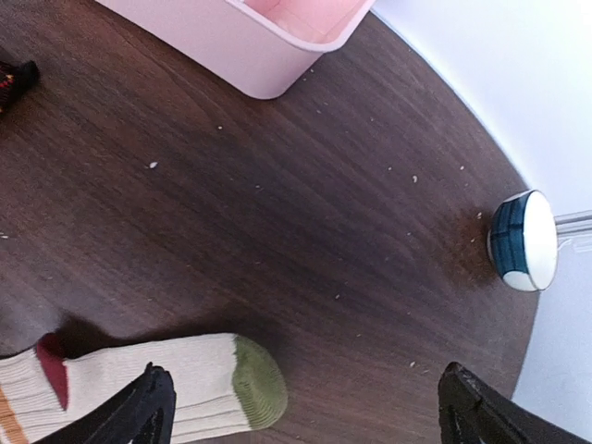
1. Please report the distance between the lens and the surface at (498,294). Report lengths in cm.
33 centimetres
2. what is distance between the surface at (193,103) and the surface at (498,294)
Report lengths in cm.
39 centimetres
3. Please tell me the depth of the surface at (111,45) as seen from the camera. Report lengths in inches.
7 inches
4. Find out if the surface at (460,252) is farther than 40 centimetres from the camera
No
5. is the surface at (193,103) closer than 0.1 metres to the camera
No
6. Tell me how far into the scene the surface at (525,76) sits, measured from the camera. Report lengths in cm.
28 centimetres
